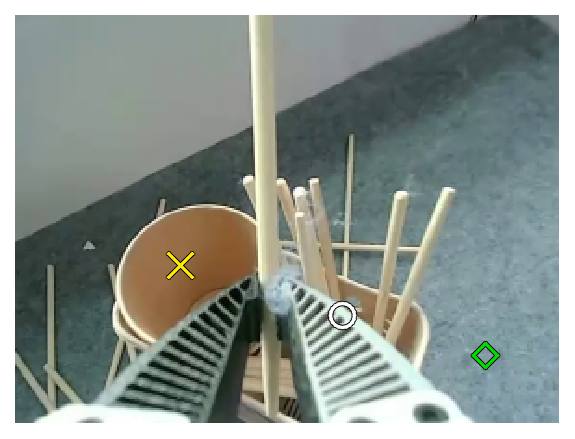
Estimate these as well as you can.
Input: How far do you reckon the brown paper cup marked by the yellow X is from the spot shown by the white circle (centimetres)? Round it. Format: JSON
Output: {"value_cm": 15}
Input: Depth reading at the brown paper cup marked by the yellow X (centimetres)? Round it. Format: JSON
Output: {"value_cm": 24}
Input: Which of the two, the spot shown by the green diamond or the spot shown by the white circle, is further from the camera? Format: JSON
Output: {"value": "spot shown by the green diamond"}
